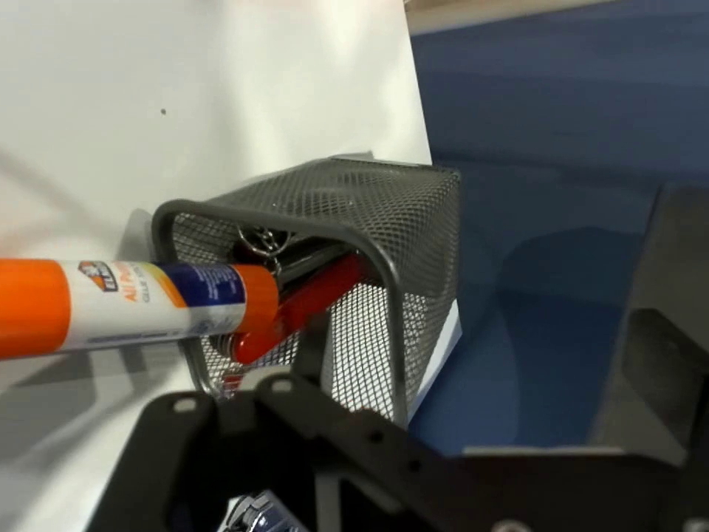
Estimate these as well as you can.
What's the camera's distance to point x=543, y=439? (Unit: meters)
0.437

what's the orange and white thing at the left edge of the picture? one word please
glue

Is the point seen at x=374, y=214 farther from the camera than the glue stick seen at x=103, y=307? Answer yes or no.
yes

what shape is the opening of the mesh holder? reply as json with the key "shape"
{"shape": "rounded square"}

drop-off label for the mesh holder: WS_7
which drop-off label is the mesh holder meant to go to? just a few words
it goes to WS_7

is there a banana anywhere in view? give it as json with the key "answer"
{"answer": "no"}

